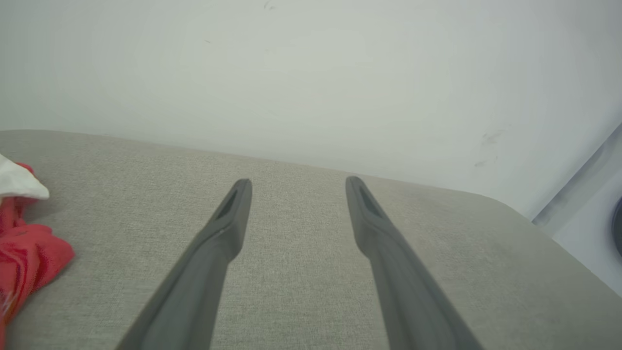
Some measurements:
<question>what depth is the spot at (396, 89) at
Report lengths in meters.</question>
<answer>Roughly 0.596 meters</answer>
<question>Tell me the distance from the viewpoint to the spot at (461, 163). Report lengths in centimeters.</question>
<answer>Roughly 76.1 centimeters</answer>
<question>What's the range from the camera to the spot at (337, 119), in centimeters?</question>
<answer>Roughly 61.0 centimeters</answer>
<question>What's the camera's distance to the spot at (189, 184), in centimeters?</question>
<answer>Roughly 32.3 centimeters</answer>
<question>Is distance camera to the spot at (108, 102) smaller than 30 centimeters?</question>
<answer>No</answer>
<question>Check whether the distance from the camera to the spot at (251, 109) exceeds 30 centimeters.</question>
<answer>Yes</answer>
